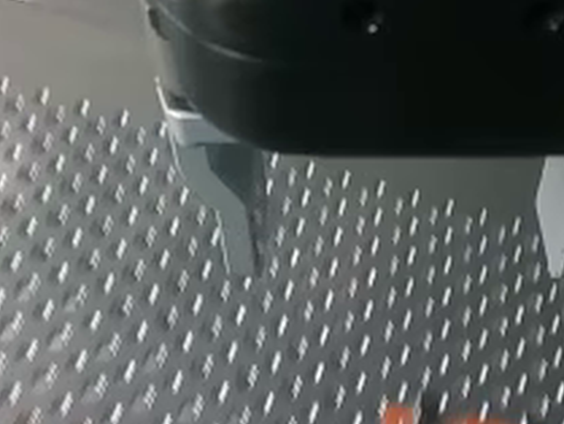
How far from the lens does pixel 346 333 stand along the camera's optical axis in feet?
1.257

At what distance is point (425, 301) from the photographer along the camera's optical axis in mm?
404

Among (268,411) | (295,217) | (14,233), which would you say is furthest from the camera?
(295,217)

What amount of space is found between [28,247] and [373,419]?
0.172 meters

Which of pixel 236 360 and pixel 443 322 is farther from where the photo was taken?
pixel 443 322

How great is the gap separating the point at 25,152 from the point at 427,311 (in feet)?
0.688

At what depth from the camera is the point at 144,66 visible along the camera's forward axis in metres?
0.458

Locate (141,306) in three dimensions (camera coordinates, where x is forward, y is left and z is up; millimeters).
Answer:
(370, 62, -42)

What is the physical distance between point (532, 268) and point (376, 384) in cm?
11.9

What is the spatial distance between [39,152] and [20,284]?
0.258ft

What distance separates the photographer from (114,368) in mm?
350

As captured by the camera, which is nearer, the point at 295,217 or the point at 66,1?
the point at 295,217

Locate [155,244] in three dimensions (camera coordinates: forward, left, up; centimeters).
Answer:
(39.1, 5.9, -1.5)

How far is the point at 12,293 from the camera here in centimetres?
36.1

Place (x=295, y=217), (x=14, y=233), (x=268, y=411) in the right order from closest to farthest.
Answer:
(x=268, y=411)
(x=14, y=233)
(x=295, y=217)

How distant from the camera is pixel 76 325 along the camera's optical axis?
35.8 centimetres

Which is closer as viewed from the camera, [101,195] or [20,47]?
[101,195]

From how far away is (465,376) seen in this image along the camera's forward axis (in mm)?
383

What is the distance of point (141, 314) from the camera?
1.206 feet

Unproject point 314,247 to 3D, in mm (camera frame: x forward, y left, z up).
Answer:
(410, -16, -18)

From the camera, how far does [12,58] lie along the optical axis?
0.440m

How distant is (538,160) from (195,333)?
0.240 meters

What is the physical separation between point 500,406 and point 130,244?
188 millimetres
